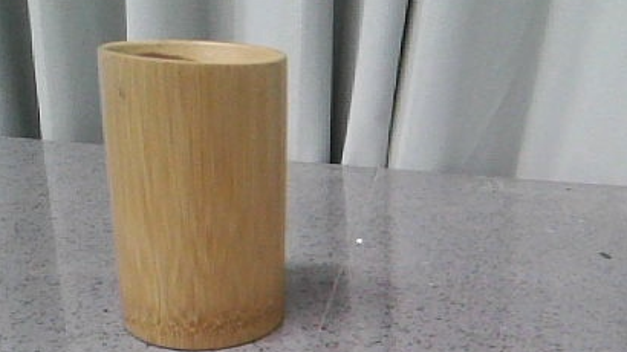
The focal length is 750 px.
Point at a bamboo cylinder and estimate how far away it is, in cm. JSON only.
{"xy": [191, 107], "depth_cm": 29.3}
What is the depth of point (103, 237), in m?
0.473
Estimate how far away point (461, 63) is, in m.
0.649
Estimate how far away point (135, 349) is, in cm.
34.0
